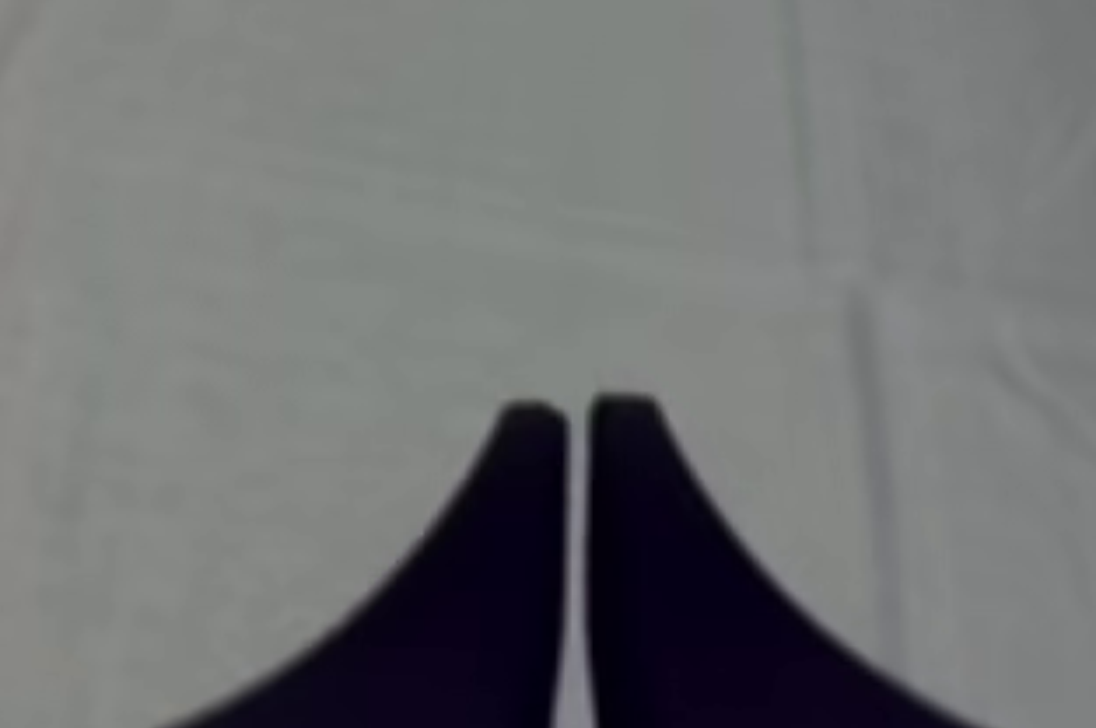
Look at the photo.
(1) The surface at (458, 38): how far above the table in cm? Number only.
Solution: 0.0
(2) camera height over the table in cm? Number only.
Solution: 26.3
